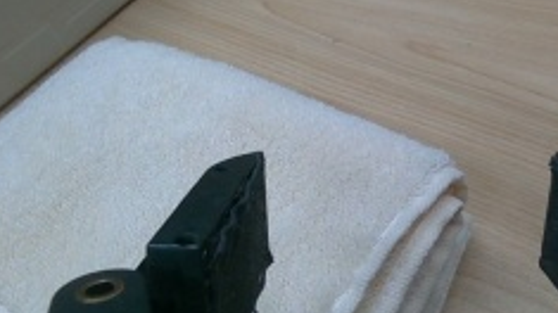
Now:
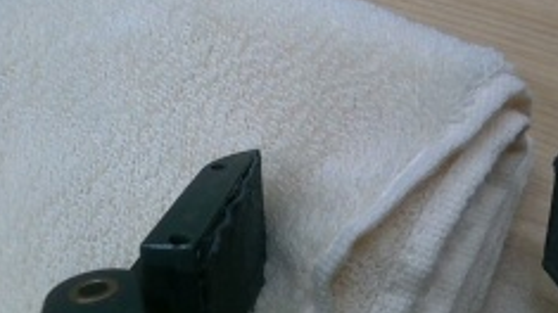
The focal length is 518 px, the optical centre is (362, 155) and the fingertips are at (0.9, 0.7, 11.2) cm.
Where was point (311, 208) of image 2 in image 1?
[318, 256]
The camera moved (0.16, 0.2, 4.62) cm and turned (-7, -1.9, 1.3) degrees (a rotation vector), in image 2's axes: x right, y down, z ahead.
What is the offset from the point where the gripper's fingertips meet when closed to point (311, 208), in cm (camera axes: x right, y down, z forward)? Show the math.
Match in image 1: (318, 256)
Lens distortion: small
With the camera's turn undone = (318, 256) rotated by (7, 1.9, -1.3) degrees = (337, 192)
Disparity in x = 337 - 311 = 26 px
Pixels from centre = 337 - 362 = -25 px
Depth = (focal length × move right - pixels from centre × move ahead) / disparity = (518 × 0.16 - (-25) × 4.62) / 26 = (82.88 - (-115.5)) / 26 = 198.38 / 26 = 7.6 cm
Right of the camera = (x - centre x) × depth / focal length = (311 - 362) × 7.6 / 518 = -0.7 cm
Down from the camera = (y - centre y) × depth / focal length = (208 - 155) × 7.6 / 518 = 0.8 cm
Offset = (right, down, depth) - fingertips = (-0.7, 0.8, 7.6) - (0.9, 0.7, 11.2) = (-1.6, 0.1, -3.6) cm
Between the fingers? maybe
